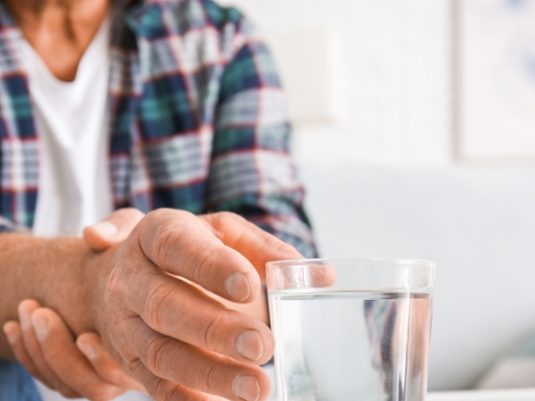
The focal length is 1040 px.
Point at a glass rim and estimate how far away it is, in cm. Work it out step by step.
Position in the image: (354, 262)
Edge pixels: (266, 262), (435, 262)
Apparent span = 435 - 266 = 169 px
Actual span ≈ 8.4 cm
Depth = focal length * actual span / apparent span = 1040 * 8.4 / 169 = 51.7 cm
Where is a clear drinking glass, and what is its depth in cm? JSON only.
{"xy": [350, 350], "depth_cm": 51.1}
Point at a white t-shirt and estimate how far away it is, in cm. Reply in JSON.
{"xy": [72, 154], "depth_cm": 116.3}
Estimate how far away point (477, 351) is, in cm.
133.3
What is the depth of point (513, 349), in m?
1.320
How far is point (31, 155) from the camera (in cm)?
113.2
